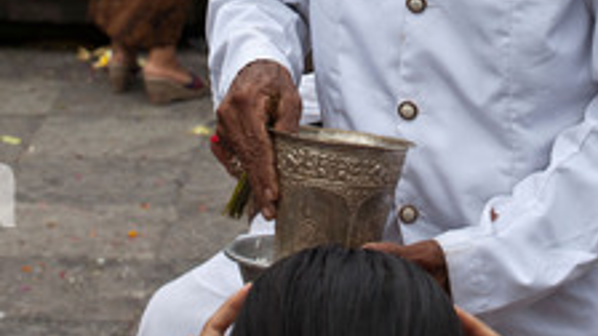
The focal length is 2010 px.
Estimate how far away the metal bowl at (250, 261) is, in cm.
245.1
